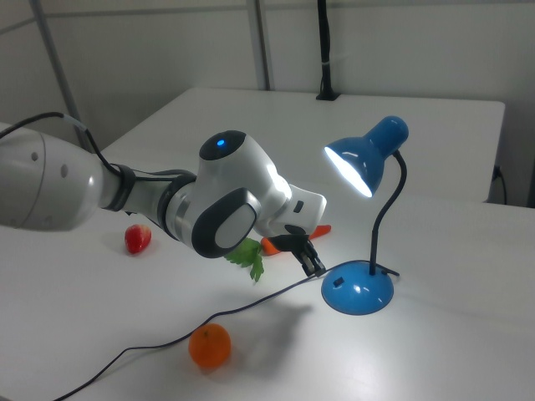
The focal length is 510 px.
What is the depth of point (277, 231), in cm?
78.0
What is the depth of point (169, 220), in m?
0.73
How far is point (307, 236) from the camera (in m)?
0.83
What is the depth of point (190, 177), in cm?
76.6
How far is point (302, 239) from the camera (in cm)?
82.5
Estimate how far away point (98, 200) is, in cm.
57.7
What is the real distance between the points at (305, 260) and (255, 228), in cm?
11.1
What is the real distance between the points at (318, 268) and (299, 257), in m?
0.04
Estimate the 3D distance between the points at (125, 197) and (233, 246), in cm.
16.8
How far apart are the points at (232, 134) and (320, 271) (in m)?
0.34
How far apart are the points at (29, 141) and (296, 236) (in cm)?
42.8
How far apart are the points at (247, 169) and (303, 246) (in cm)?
20.1
